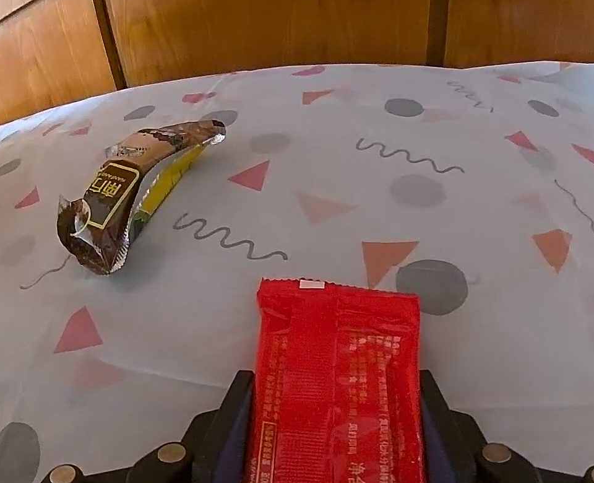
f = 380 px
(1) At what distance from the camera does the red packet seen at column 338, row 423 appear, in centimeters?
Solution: I'd say 9.1 centimeters.
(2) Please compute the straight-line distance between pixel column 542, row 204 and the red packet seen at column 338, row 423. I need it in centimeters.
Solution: 16.6 centimeters
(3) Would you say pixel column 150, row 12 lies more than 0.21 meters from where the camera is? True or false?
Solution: true
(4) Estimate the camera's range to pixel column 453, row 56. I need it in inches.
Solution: 13.6 inches.
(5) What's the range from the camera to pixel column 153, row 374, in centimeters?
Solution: Its depth is about 12.6 centimeters.
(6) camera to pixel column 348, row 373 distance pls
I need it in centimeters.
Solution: I'd estimate 10.3 centimeters.
